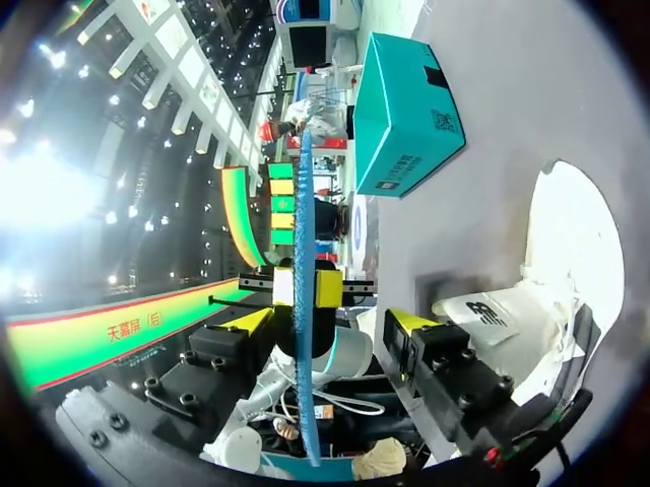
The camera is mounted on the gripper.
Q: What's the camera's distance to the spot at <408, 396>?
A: I'd estimate 41.9 cm.
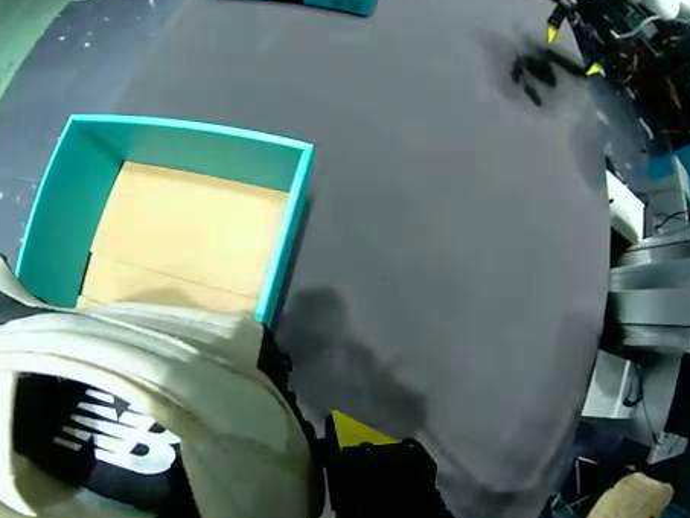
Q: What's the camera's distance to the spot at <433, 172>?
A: I'd estimate 46.1 cm.
